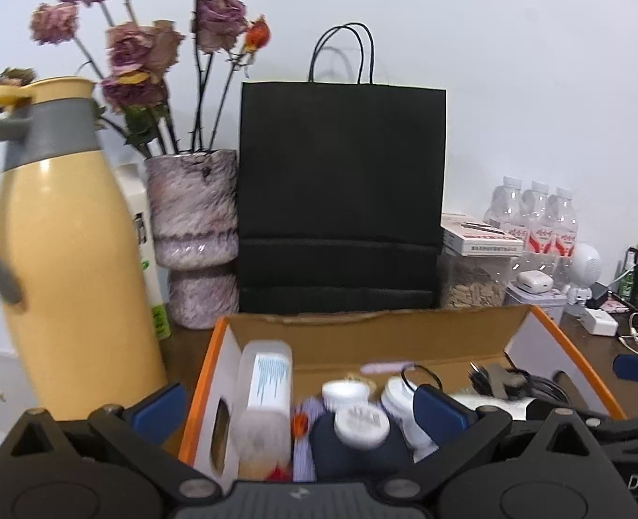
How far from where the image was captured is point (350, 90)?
1.267ft

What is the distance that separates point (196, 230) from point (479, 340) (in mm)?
349

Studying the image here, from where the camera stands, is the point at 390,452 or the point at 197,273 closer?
the point at 390,452

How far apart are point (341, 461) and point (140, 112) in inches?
16.57

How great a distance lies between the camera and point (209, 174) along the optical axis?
15.44 inches

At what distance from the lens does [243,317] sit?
30.7 centimetres

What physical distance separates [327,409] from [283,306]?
204mm

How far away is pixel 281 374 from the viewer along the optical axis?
245mm

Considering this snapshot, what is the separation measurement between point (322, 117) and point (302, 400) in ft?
1.032

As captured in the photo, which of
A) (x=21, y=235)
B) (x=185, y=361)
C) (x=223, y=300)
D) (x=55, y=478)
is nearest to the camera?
(x=55, y=478)

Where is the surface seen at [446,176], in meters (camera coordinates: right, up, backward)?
(0.204, 0.137, -0.522)

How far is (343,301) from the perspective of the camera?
45.1cm

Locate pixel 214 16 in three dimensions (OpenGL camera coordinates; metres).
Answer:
(-0.097, 0.246, -0.272)

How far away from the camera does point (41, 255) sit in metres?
0.179

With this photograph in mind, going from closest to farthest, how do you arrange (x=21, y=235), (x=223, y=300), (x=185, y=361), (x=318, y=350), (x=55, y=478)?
1. (x=55, y=478)
2. (x=21, y=235)
3. (x=318, y=350)
4. (x=185, y=361)
5. (x=223, y=300)

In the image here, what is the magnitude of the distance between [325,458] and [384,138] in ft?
1.136

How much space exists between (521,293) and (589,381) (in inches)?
9.57

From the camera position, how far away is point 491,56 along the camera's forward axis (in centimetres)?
45.5

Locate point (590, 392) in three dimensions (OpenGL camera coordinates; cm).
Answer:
(24.2, -10.6, -21.9)

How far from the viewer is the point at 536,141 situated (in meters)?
0.499

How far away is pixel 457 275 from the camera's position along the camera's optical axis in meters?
0.442

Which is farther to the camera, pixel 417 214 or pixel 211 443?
pixel 417 214

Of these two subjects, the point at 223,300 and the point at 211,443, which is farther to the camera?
the point at 223,300
